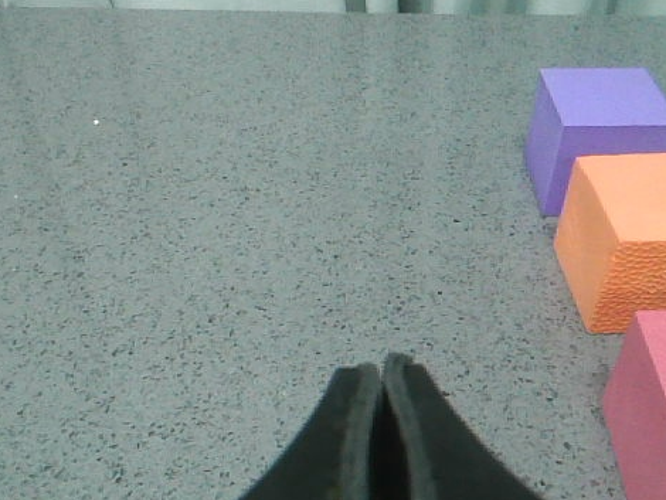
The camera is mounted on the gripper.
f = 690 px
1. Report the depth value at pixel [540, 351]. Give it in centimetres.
31.6 centimetres.
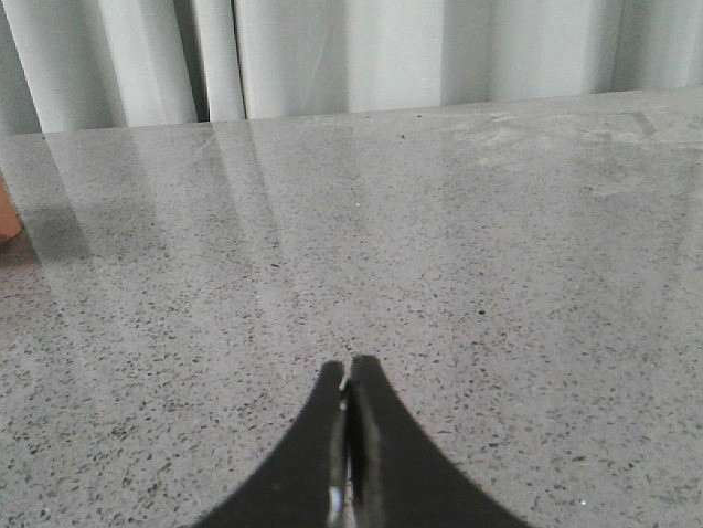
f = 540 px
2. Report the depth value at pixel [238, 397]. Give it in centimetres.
22.9 centimetres.
